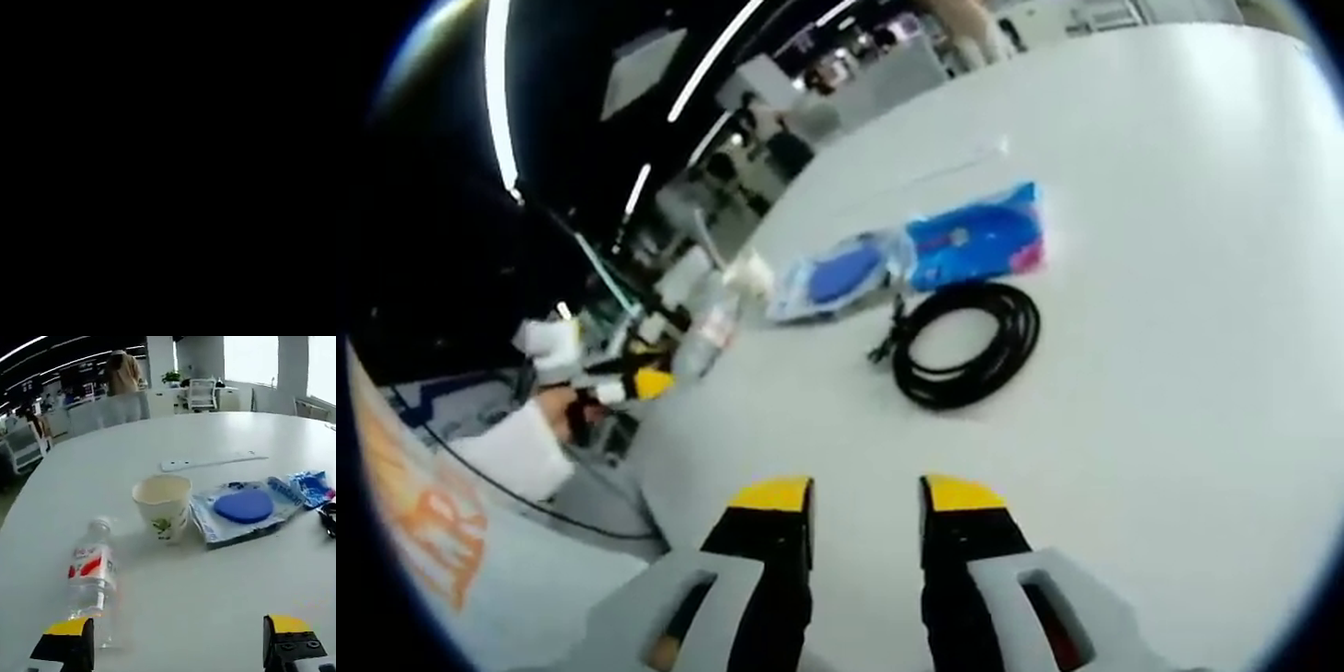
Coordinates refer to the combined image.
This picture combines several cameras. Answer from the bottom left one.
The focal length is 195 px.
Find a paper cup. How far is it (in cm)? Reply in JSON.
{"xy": [162, 506], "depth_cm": 21.5}
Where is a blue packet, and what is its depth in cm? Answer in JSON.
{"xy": [309, 487], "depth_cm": 33.9}
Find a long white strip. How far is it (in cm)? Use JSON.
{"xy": [208, 460], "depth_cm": 44.9}
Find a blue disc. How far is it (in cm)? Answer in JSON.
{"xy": [242, 508], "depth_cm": 30.2}
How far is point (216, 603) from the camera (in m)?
0.209
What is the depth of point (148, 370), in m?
3.952
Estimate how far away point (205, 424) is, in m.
0.687
